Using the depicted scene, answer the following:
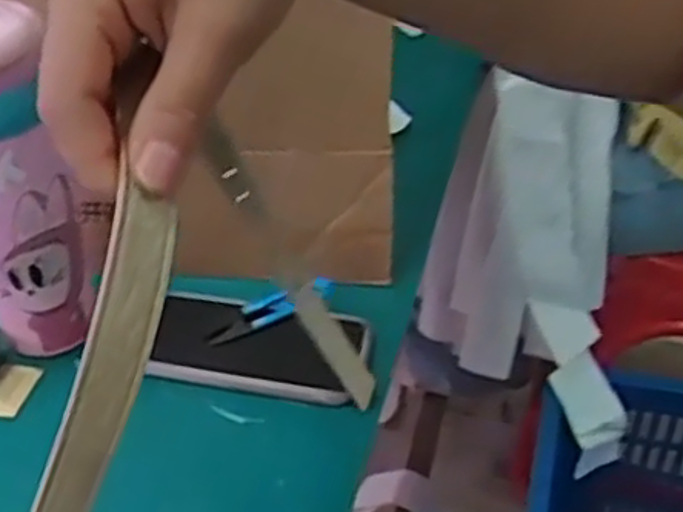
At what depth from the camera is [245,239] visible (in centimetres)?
71.1

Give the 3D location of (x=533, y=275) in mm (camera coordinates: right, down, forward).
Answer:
(219, 23, 1093)

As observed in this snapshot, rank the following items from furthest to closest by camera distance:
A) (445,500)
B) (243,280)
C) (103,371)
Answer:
(445,500), (243,280), (103,371)

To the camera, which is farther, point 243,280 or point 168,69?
point 243,280

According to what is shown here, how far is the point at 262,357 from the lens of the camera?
0.670 metres

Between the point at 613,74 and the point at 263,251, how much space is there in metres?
0.378

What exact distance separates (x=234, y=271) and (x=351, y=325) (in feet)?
0.379

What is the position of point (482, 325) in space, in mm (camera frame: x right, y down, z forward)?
(165, 82, 1113)

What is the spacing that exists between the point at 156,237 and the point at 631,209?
890 millimetres

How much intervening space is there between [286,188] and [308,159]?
0.041 m

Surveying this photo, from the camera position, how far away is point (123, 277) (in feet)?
0.835

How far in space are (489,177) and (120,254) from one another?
30.80 inches

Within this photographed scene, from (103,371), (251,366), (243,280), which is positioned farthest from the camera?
(243,280)

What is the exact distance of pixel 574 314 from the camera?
1093 millimetres

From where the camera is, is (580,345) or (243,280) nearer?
(243,280)

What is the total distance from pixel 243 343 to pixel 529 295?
51.8 centimetres

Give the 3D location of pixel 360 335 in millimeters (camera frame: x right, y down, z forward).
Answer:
(13, 59, 685)

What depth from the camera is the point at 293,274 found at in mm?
746

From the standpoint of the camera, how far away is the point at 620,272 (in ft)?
3.833

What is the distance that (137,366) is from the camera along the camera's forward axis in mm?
263

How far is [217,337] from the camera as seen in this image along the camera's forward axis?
68.6 centimetres

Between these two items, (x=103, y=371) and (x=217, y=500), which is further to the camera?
(x=217, y=500)

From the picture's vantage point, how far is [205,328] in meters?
0.697
